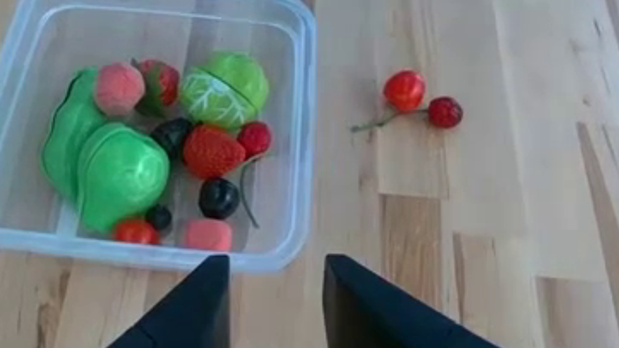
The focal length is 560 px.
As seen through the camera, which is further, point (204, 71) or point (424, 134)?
point (424, 134)

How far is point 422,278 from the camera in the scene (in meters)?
0.336

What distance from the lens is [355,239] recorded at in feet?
1.119

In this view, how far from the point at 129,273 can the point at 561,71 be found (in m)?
0.335

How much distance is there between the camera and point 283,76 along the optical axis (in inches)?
15.22

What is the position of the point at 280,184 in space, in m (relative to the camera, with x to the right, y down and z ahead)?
(-0.020, 0.007, 0.350)

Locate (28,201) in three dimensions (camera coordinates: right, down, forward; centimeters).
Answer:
(-17.1, 1.7, 31.7)

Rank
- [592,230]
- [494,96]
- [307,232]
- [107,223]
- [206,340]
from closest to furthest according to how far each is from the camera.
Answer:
[206,340]
[107,223]
[307,232]
[592,230]
[494,96]

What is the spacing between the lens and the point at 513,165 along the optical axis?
0.384 meters

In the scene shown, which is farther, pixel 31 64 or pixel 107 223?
pixel 31 64

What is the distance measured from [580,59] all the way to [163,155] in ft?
1.035

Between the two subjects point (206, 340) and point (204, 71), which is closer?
point (206, 340)

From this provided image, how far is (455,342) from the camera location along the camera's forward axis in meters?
0.072

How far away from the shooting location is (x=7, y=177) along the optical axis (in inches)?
12.67

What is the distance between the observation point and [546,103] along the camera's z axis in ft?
1.357

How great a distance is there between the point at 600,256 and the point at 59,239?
1.038 ft

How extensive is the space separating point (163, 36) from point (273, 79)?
0.085 metres

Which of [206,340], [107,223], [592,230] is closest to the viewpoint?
[206,340]

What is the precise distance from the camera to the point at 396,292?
0.291ft

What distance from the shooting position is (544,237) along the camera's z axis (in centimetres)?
36.2

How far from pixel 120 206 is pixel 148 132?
0.068 meters

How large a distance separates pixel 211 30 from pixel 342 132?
0.397 ft

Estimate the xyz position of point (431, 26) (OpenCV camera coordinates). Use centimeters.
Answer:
(8.8, -11.0, 43.4)
